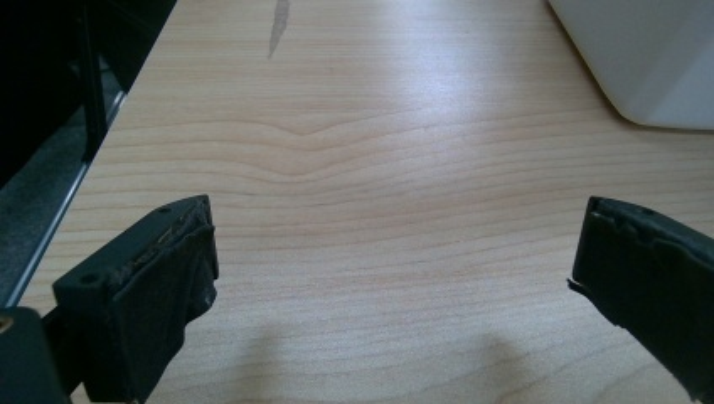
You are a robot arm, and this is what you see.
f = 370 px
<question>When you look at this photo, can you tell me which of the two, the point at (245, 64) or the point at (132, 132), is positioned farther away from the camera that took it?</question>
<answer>point at (245, 64)</answer>
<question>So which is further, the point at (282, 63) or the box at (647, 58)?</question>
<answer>point at (282, 63)</answer>
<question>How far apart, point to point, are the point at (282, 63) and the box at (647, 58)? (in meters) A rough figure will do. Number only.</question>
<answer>0.18</answer>
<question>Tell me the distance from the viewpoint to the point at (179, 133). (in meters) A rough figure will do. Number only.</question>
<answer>0.17</answer>
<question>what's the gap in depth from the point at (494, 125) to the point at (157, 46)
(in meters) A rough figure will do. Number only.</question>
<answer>0.04</answer>
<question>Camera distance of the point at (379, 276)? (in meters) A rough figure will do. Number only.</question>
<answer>0.13</answer>
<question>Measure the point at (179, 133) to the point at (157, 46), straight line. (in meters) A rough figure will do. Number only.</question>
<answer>0.08</answer>
